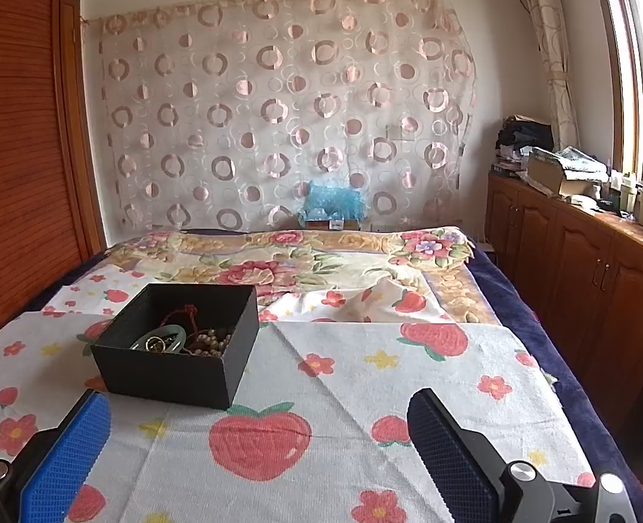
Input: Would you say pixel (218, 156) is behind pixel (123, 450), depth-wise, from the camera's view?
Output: Yep
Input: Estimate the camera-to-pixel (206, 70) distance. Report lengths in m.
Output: About 1.86 metres
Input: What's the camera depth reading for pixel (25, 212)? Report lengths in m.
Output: About 0.91 metres
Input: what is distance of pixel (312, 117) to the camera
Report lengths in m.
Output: About 2.00 metres
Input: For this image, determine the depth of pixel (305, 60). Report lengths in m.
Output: About 1.87 metres
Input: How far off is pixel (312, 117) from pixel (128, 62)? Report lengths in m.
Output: About 1.19 metres
